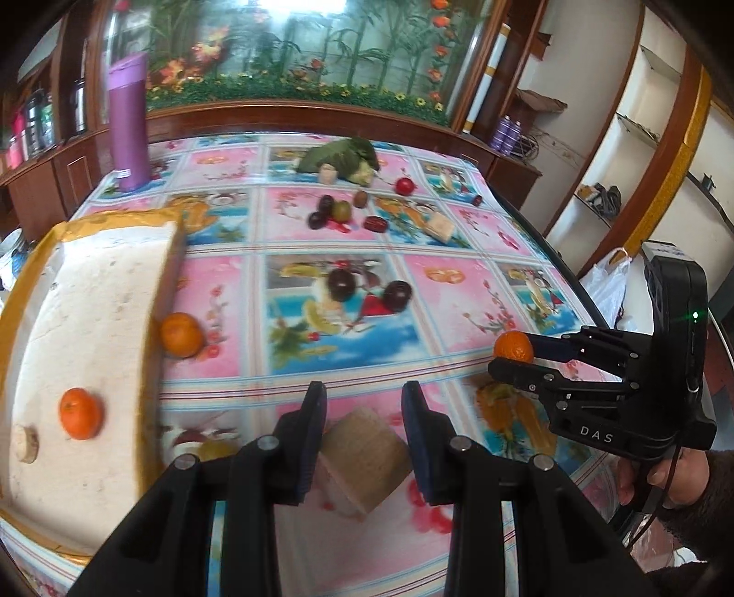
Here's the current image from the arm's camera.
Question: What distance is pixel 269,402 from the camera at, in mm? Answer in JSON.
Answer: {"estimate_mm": 173}

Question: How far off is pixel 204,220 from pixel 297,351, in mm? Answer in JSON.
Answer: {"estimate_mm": 203}

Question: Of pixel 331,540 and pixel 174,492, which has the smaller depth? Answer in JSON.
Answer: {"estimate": "pixel 174,492"}

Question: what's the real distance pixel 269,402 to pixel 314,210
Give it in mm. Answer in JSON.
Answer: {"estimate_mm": 244}

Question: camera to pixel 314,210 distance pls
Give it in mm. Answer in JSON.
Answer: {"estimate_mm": 329}

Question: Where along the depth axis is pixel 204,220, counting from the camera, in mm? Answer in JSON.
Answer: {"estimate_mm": 274}

